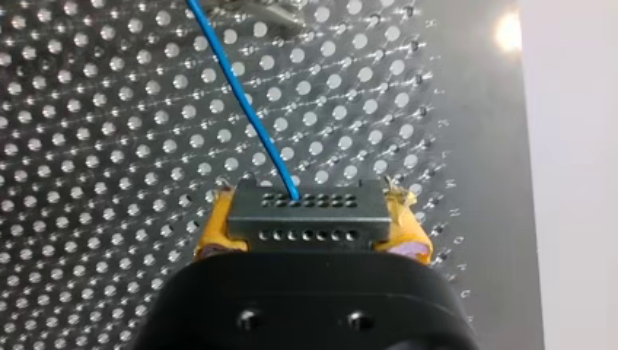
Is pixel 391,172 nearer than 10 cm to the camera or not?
No
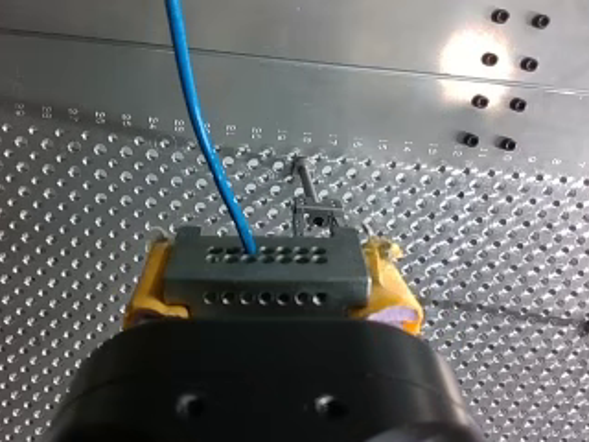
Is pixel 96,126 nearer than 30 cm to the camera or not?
No
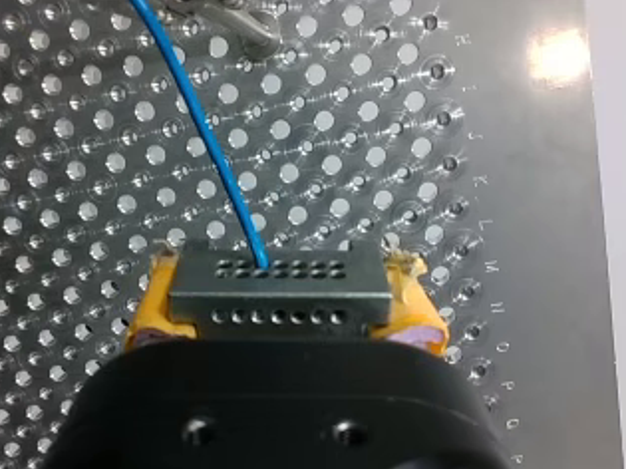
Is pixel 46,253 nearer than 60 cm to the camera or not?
Yes
